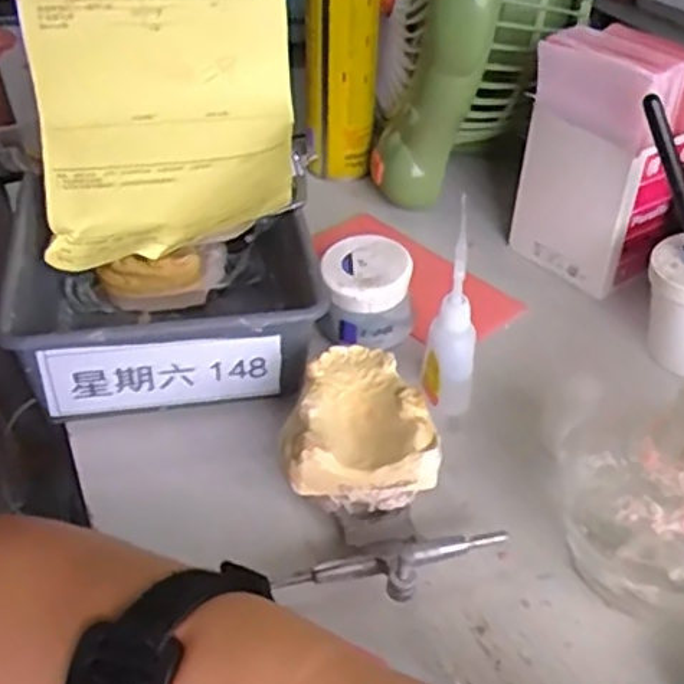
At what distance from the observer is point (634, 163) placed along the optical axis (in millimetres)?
469

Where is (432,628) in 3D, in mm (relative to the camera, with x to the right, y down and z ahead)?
(37, 118, 338)

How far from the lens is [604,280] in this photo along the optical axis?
0.522 m

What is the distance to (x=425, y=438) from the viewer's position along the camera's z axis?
0.356 metres

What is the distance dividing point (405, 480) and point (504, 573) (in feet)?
0.200

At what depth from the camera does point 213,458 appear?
1.374 ft

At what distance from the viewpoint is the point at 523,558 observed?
36.8 centimetres

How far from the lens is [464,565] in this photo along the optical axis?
0.357 metres

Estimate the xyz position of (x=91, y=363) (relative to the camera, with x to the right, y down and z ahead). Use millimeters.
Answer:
(-118, 10, 391)

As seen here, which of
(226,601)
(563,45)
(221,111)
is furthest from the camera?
(221,111)

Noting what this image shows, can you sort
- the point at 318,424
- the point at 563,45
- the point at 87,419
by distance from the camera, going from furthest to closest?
the point at 563,45 → the point at 87,419 → the point at 318,424

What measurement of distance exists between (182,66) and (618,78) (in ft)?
0.863

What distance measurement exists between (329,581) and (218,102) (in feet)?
1.012

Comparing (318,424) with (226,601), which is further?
(318,424)

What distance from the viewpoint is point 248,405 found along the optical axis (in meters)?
0.433

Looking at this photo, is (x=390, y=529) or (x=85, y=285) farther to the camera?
(x=85, y=285)

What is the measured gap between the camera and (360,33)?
0.588m

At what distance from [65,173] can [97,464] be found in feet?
0.588

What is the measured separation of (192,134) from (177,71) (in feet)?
0.147

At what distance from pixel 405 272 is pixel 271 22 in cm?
18.5

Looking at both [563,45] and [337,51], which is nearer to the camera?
[563,45]

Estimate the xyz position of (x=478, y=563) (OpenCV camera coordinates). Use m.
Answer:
(0.060, 0.097, 0.360)

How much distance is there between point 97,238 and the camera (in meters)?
0.469
